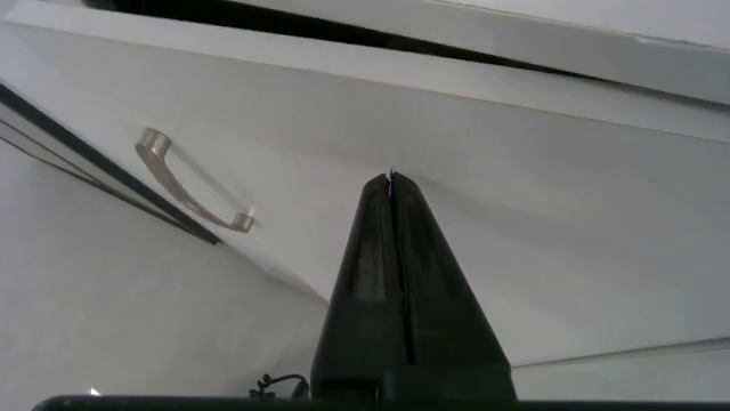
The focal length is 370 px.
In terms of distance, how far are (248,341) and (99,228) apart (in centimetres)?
67.9

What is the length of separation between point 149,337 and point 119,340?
0.094 metres

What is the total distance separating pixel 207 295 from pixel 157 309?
0.151 m

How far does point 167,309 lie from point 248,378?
1.070 feet

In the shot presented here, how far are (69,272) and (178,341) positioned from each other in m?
0.477

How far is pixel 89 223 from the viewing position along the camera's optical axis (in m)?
1.248

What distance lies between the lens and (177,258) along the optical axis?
1.142 metres

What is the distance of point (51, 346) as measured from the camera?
107.2cm

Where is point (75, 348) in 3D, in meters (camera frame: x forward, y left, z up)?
(1.058, 0.820, -0.420)

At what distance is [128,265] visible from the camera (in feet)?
3.789

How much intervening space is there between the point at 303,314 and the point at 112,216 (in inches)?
30.39

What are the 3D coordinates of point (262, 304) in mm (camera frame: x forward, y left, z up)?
(1032, 276, -282)

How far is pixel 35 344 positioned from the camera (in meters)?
1.082

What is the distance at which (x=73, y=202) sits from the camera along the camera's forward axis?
1297 millimetres

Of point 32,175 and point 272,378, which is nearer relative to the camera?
point 272,378

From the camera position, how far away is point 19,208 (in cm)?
131.6

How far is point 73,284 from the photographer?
1.151 meters

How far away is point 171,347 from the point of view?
1019mm

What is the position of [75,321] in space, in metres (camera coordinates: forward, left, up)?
(1.095, 0.849, -0.354)

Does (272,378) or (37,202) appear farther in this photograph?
(37,202)
